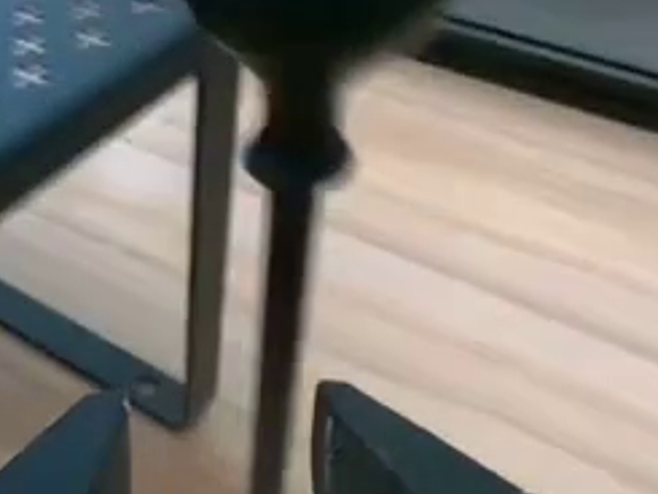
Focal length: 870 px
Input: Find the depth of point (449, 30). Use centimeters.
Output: 42.5 cm
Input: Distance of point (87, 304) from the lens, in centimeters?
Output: 29.2 cm
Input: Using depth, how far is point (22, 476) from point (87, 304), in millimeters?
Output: 227 mm
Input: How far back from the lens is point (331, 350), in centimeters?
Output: 29.1 cm
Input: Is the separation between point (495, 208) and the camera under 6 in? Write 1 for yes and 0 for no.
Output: 0
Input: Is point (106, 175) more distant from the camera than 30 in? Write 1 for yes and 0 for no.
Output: 0
